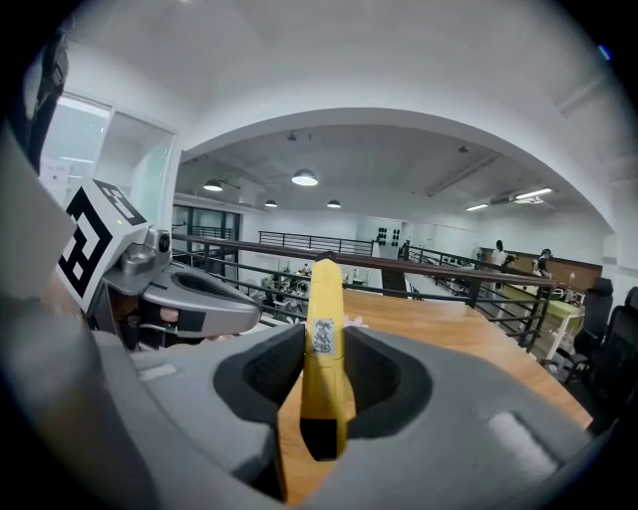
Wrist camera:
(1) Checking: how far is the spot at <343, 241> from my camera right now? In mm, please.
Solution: about 6311 millimeters
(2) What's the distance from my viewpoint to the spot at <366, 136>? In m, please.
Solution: about 2.608 meters
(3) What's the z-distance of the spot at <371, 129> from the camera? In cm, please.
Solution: about 236.5 centimeters
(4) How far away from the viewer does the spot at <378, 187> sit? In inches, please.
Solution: about 200.5 inches
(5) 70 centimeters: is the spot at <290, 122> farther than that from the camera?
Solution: yes
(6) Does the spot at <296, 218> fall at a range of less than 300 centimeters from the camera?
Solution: no
